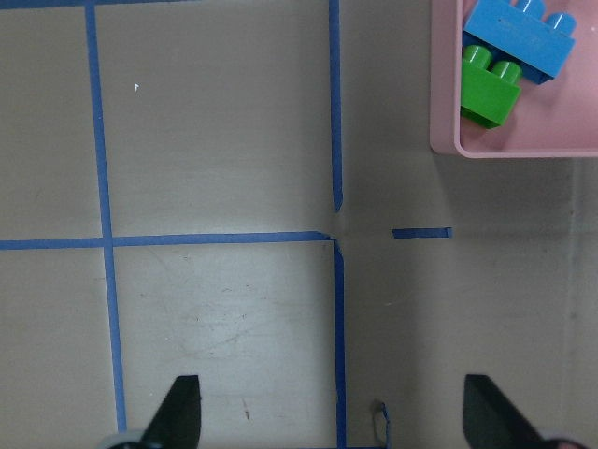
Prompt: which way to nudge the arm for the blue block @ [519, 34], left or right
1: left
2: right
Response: 2

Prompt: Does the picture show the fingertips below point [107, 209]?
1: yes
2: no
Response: 1

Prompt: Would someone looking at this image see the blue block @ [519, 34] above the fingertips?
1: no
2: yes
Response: 2

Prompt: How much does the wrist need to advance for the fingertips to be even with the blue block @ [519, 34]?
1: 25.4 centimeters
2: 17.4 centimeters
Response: 1

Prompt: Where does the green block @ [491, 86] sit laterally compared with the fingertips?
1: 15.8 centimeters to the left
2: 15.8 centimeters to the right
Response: 2

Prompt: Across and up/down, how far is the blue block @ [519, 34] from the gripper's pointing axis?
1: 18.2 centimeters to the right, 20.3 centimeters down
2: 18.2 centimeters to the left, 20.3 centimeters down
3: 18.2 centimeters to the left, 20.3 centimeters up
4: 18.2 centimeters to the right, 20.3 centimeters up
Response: 4

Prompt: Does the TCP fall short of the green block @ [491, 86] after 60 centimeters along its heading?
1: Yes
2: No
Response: 2

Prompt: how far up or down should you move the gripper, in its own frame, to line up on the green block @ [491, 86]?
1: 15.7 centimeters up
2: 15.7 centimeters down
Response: 1

